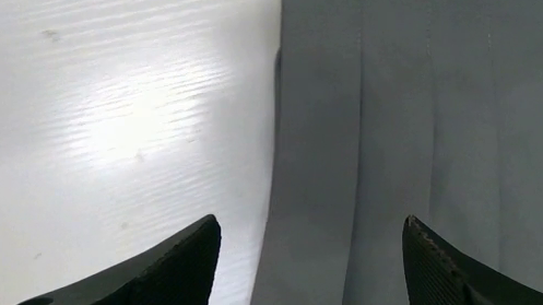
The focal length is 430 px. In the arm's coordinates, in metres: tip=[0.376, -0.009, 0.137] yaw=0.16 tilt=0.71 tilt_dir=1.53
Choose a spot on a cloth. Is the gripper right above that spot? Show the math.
Cloth: at (476, 70)
Spot straight below the gripper: (282, 163)
Error right in the image ≈ 0.125 m
Error up in the image ≈ 0.059 m
Image right, in the arm's axes = (cos(yaw), sin(yaw)) = (cos(0.16), sin(0.16)) = (0.987, 0.159)
Image up, in the arm's axes = (-sin(yaw), cos(yaw)) = (-0.159, 0.987)
Move = error right · image right + error up · image up = 0.125 · (0.987, 0.159) + 0.059 · (-0.159, 0.987) = (0.114, 0.078) m
New position = tip + move = (0.376, -0.009) + (0.114, 0.078) = (0.490, 0.069) m
Distance to move = √(0.114² + 0.078²) = 0.138 m
Lined up (within 0.02 m)? 0.138 ≥ 0.02, so no
